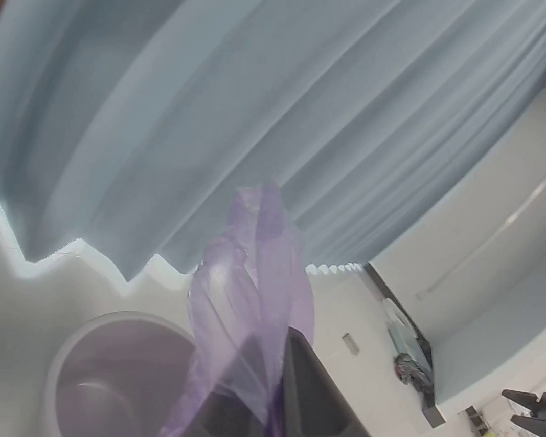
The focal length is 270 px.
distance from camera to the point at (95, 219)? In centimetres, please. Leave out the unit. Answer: 47.2
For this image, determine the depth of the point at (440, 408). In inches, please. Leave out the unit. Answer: 47.7
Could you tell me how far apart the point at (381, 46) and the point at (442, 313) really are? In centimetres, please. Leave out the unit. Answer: 256.5
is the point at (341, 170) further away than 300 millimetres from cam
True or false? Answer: true
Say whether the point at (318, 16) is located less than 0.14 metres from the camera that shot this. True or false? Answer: false
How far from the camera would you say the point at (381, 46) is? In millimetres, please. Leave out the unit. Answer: 446
